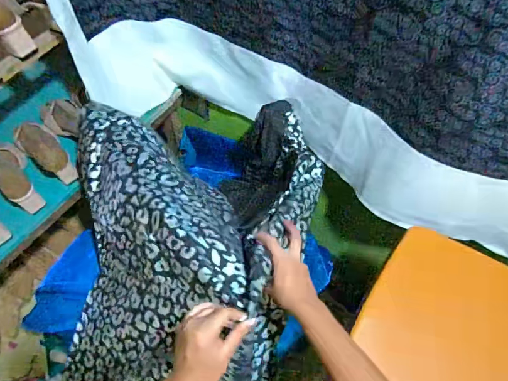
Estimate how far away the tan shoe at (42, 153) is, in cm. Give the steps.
Edge pixels: (21, 125), (74, 181)
Real size parallel to the image plane ≈ 19.1 cm
Size in pixels = √((74 - 21)² + (181 - 125)²) = 77 px
Focal length ≈ 350 px
Depth = focal length × real size / size in pixels = 350 × 19.1 / 77 = 86.8 cm
